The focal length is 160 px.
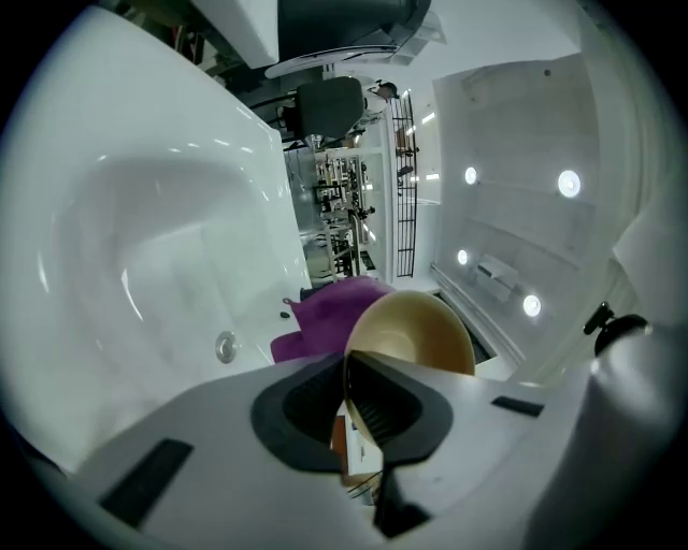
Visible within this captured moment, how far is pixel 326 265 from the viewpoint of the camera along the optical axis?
1.941m

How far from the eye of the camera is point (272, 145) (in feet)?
0.766

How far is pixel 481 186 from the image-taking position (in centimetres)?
377.3

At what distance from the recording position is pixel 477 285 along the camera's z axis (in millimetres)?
4560

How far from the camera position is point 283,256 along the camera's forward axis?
0.292 meters

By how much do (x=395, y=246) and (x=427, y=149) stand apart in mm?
3739

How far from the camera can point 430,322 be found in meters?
0.132

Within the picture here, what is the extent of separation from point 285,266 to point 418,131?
6737 millimetres

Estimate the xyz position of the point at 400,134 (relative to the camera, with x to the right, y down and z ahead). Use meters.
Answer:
(1.867, -4.602, 4.419)

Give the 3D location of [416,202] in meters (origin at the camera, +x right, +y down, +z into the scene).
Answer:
(2.553, -2.406, 5.317)

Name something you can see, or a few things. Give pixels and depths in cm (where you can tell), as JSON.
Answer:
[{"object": "purple cloth", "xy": [323, 319]}, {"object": "tan bowl", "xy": [413, 335], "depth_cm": 13.7}]

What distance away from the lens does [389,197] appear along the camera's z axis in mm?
5058

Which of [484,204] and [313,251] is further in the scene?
[484,204]

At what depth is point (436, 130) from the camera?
4.178m

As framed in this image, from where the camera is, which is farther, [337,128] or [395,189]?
[395,189]

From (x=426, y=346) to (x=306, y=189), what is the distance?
3.162m

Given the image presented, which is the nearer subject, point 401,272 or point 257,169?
point 257,169

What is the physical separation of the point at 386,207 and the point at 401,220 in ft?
2.684
